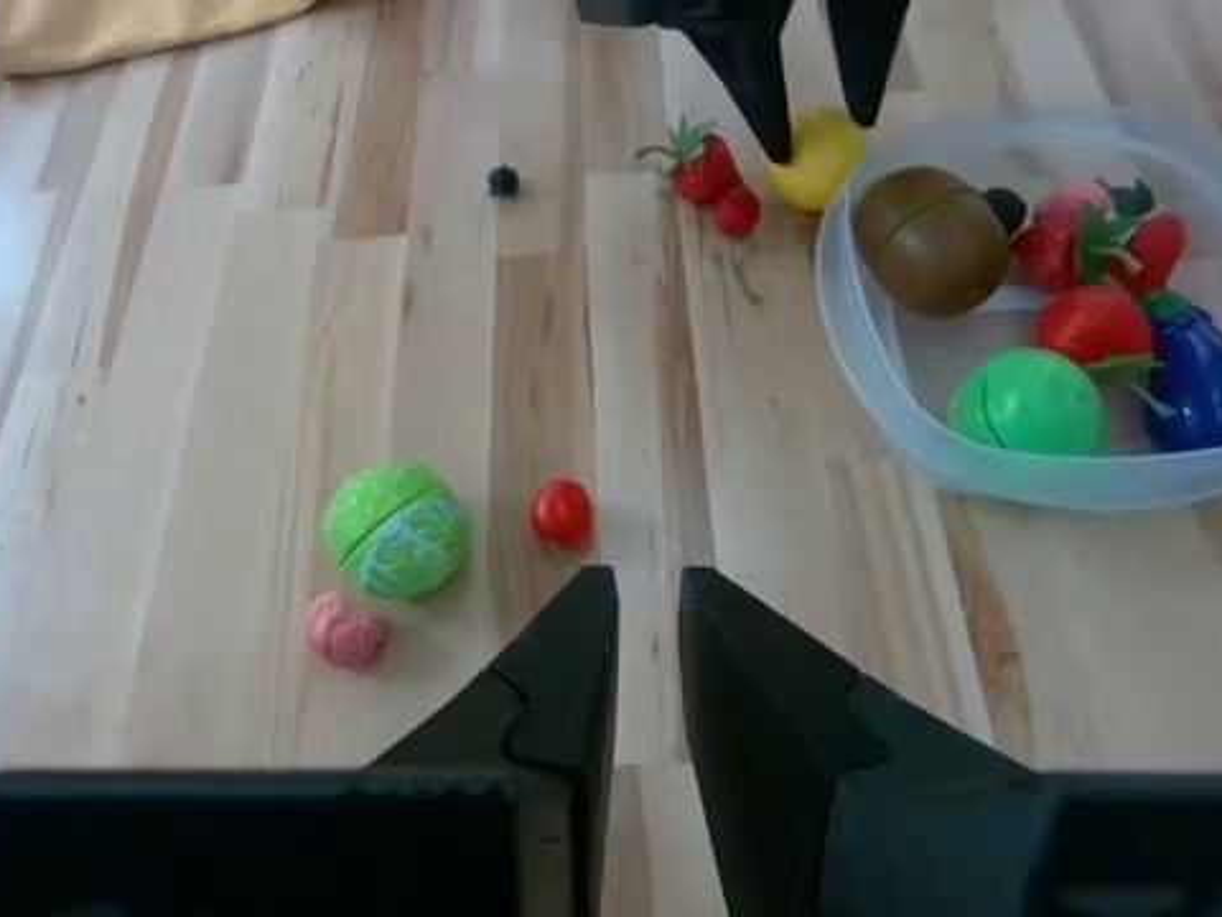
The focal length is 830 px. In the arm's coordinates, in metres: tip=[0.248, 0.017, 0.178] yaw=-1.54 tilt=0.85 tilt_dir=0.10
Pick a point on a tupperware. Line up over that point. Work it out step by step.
Tupperware: pixel (884, 383)
Where the gripper would land: (665, 793)
Error right in the image ≈ 0.087 m
Error up in the image ≈ 0.141 m
Image right, in the arm's axes = (cos(yaw), sin(yaw)) = (cos(-1.54), sin(-1.54)) = (0.031, -1.000)
Image up, in the arm's axes = (-sin(yaw), cos(yaw)) = (1.000, 0.031)
Move = error right × image right + error up × image up = 0.087 × (0.031, -1.000) + 0.141 × (1.000, 0.031) = (0.144, -0.083) m
Target = tip + move = (0.248, 0.017) + (0.144, -0.083) = (0.392, -0.066) m
Length of the move = √(0.144² + (-0.083)²) = 0.166 m
Lined up before moving (within 0.02 m)? 0.166 ≥ 0.02, so no
